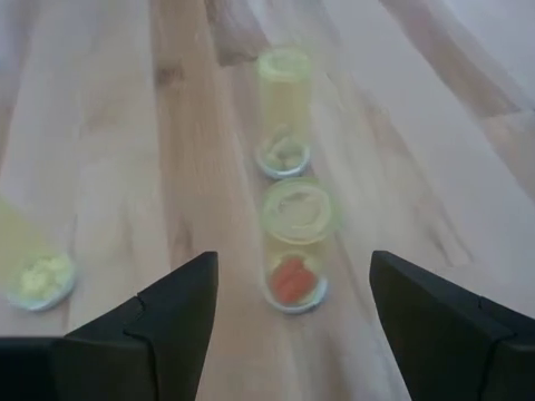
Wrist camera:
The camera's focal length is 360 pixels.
**The pale yellow-green pill bottle seen at <283, 61>: how far in front of the fingers, along the direction the hand points, in cm?**
5.8 centimeters

**need to line up on the pale yellow-green pill bottle seen at <283, 61>, how much each way
Give it in cm.**
0.2 centimeters to the left / 5.7 centimeters up

